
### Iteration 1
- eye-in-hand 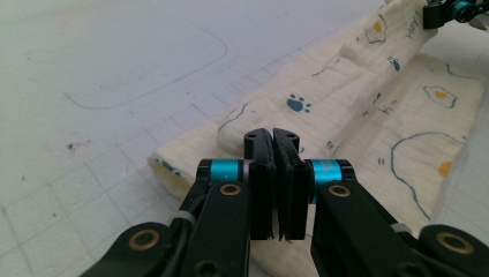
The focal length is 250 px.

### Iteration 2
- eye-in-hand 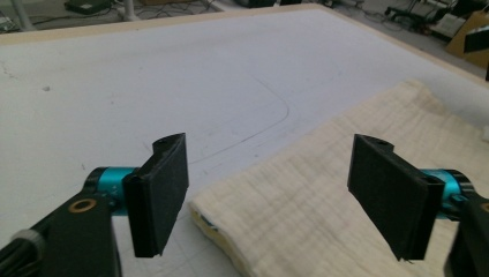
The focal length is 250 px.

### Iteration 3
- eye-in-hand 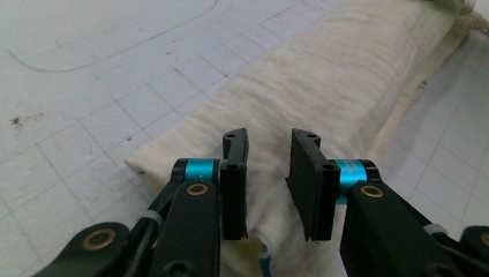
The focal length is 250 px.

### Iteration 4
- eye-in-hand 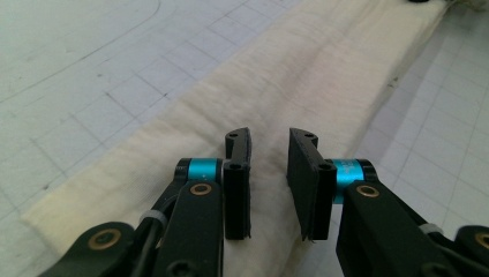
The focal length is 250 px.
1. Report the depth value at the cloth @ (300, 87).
14.0 centimeters
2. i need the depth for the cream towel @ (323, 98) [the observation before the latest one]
13.0 centimeters
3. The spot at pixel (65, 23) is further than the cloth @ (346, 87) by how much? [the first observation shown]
6.5 centimeters
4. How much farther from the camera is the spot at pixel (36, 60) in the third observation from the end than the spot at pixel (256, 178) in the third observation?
14.9 centimeters
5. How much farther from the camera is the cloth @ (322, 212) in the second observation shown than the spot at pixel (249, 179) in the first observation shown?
9.5 centimeters
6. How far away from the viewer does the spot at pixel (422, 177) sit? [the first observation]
16.6 centimeters
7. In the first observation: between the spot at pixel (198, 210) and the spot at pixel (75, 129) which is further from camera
The spot at pixel (75, 129)
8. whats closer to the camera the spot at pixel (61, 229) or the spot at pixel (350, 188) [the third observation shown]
The spot at pixel (350, 188)
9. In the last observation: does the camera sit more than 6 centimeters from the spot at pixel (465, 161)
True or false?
True
